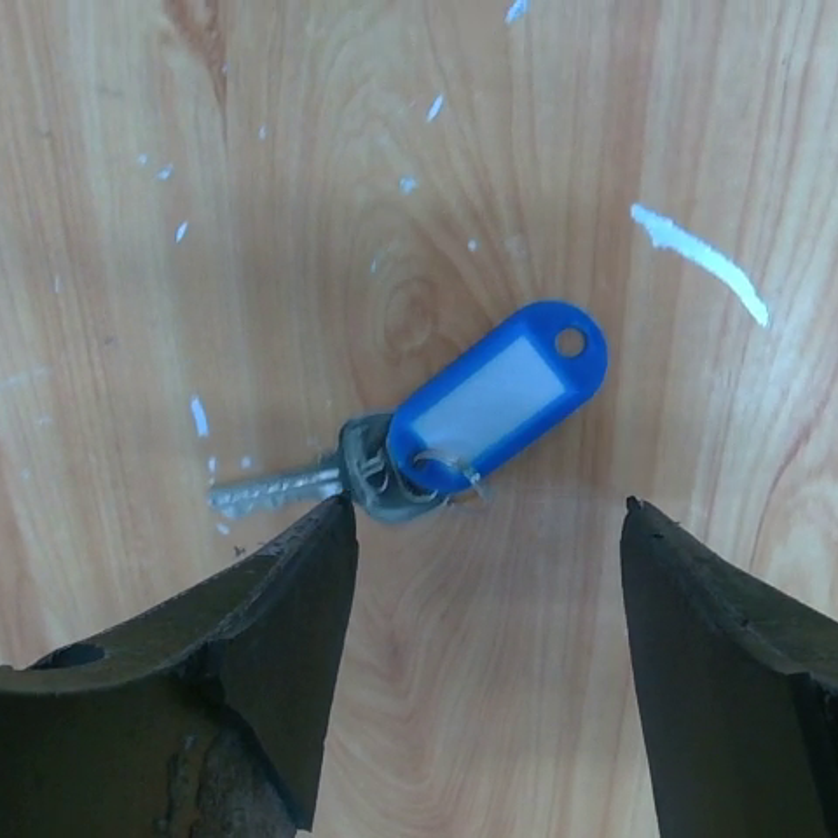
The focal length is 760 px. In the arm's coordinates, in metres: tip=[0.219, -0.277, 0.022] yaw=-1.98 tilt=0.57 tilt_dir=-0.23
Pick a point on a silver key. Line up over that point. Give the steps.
Silver key: at (355, 470)
Spot straight below the gripper: (494, 491)
Error right in the image ~ -0.028 m
Error up in the image ~ 0.006 m
Image right, in the arm's axes = (cos(yaw), sin(yaw)) = (cos(-1.98), sin(-1.98)) = (-0.398, -0.917)
Image up, in the arm's axes = (-sin(yaw), cos(yaw)) = (0.917, -0.398)
Move = error right * image right + error up * image up = -0.028 * (-0.398, -0.917) + 0.006 * (0.917, -0.398) = (0.017, 0.023) m
Goal = tip + move = (0.219, -0.277) + (0.017, 0.023) = (0.236, -0.254) m
Length of the move = sqrt(0.017**2 + 0.023**2) = 0.029 m
Lined up to begin with (within 0.02 m)? 0.029 >= 0.02, so no
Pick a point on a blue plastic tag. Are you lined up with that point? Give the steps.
Blue plastic tag: at (526, 376)
Spot straight below the gripper: (494, 491)
Error right in the image ~ 0.007 m
Error up in the image ~ 0.029 m
Image right, in the arm's axes = (cos(yaw), sin(yaw)) = (cos(-1.98), sin(-1.98)) = (-0.398, -0.917)
Image up, in the arm's axes = (-sin(yaw), cos(yaw)) = (0.917, -0.398)
Move = error right * image right + error up * image up = 0.007 * (-0.398, -0.917) + 0.029 * (0.917, -0.398) = (0.024, -0.018) m
Goal = tip + move = (0.219, -0.277) + (0.024, -0.018) = (0.243, -0.295) m
Length of the move = sqrt(0.024**2 + (-0.018)**2) = 0.030 m
Lined up (within 0.02 m)? 0.030 >= 0.02, so no
